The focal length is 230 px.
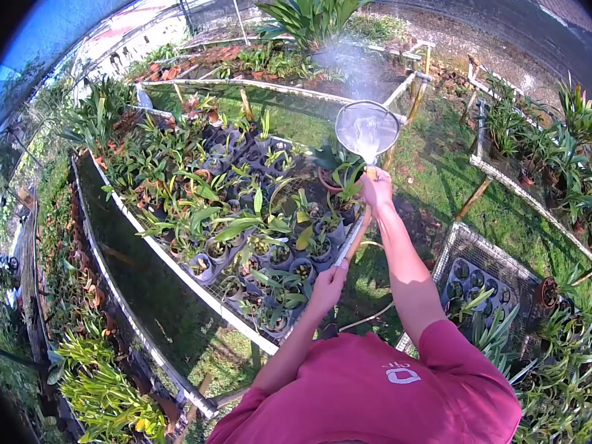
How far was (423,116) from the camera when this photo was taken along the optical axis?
1.980 meters

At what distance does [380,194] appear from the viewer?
19.27 inches

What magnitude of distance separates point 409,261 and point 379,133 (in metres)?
0.403

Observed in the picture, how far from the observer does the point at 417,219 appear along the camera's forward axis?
1571mm

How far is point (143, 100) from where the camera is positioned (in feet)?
8.453

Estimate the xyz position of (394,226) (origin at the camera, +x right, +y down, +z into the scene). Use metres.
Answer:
(0.208, 0.008, 0.449)

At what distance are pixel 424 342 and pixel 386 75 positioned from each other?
1.796 meters

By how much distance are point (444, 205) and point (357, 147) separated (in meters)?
1.355

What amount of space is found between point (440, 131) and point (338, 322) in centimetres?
209.7

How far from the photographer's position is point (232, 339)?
53.30 inches

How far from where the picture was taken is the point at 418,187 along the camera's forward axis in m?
1.669

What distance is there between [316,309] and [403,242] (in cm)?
23.1

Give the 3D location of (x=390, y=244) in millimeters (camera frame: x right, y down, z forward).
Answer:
(201, 49, 456)

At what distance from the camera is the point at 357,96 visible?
1.552m

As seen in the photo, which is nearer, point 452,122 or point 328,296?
point 328,296

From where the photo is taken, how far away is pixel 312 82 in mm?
1433

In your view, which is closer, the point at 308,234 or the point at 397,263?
the point at 397,263

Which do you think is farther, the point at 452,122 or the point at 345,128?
the point at 452,122

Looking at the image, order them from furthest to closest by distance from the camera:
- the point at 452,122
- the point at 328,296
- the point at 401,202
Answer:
the point at 452,122 > the point at 401,202 > the point at 328,296

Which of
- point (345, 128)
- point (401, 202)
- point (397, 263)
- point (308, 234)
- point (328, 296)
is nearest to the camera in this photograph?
point (397, 263)

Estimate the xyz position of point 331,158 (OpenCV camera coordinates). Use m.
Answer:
(0.147, -0.267, 0.922)

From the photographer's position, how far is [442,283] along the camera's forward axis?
81.2 cm

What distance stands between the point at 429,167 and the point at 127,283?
2.869m
